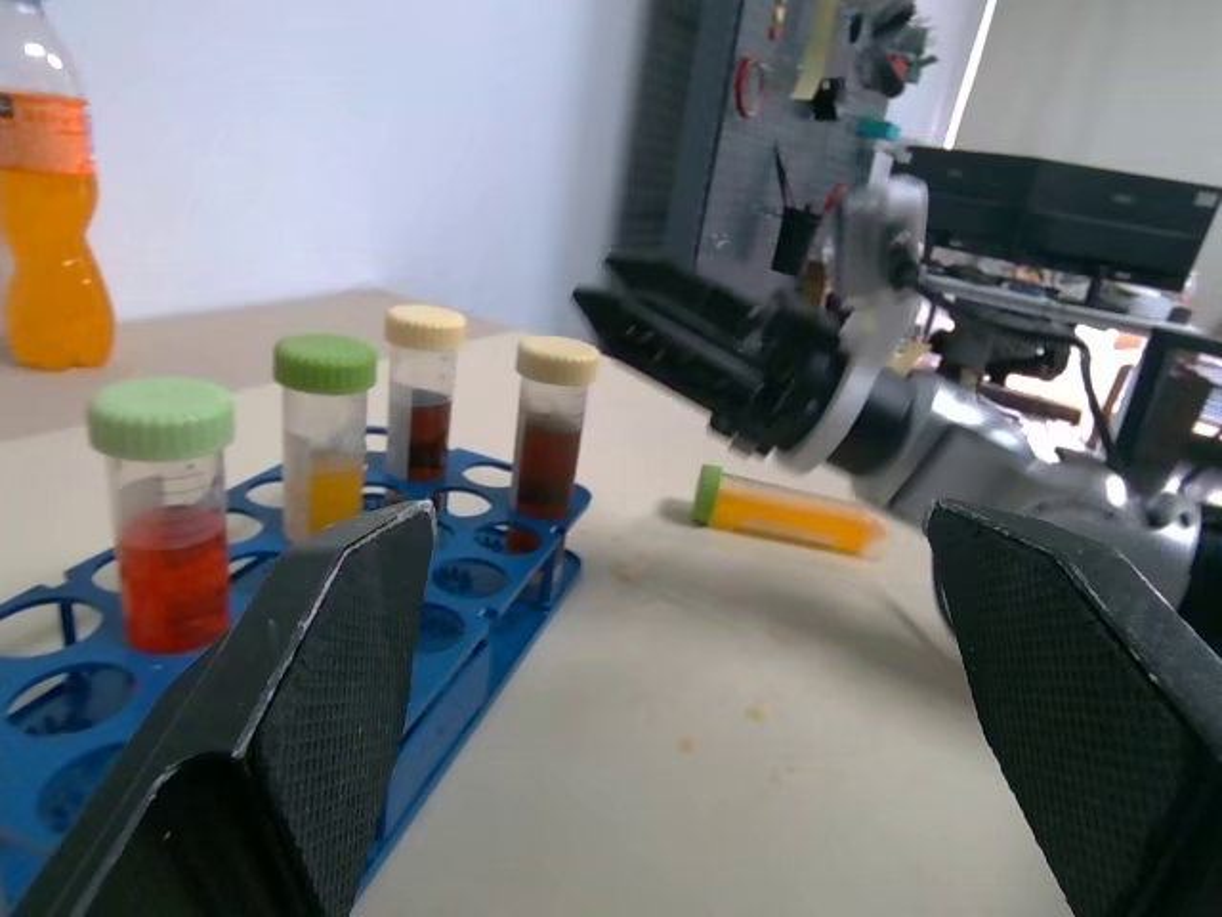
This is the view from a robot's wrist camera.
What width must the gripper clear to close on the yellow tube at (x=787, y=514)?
2.9 centimetres
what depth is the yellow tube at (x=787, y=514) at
43.9 centimetres
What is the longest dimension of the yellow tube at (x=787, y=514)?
10.9 centimetres
